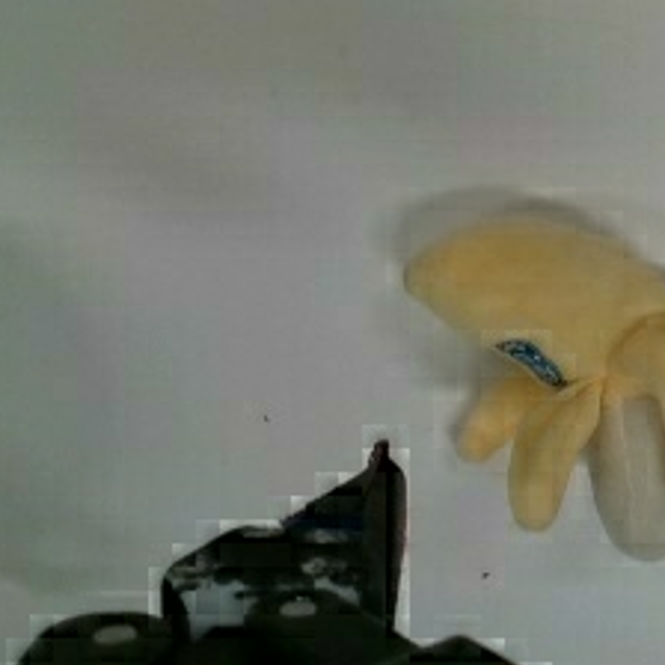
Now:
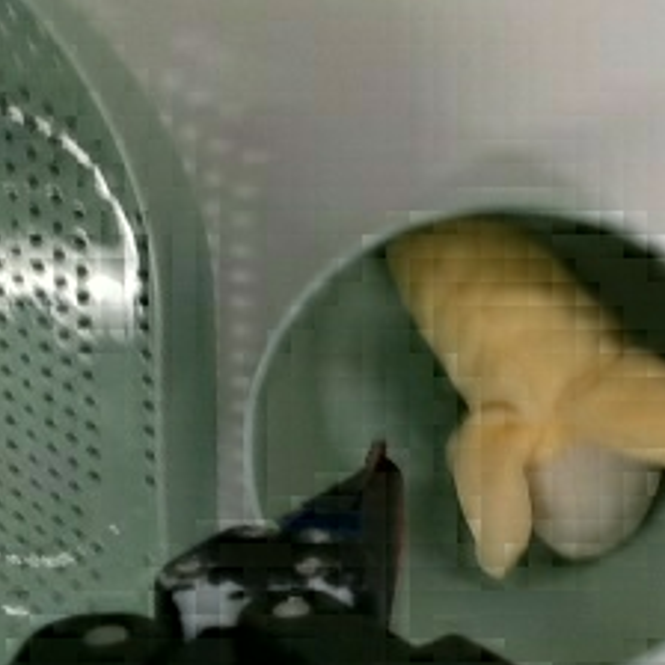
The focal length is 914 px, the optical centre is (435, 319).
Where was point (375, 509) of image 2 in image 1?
on the gripper
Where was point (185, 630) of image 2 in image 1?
on the gripper
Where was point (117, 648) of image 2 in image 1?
on the gripper
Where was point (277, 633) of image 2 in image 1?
on the gripper
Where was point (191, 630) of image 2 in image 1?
on the gripper
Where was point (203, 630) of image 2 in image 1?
on the gripper
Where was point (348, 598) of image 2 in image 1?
on the gripper
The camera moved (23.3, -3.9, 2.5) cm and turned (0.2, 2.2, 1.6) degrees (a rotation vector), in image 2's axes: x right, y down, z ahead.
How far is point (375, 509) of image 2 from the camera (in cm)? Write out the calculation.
In image 1: it moves with the camera, so can't triangulate
Estimated depth ≈ 13.2 cm
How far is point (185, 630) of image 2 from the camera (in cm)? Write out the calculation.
In image 1: it moves with the camera, so can't triangulate
Estimated depth ≈ 10.2 cm
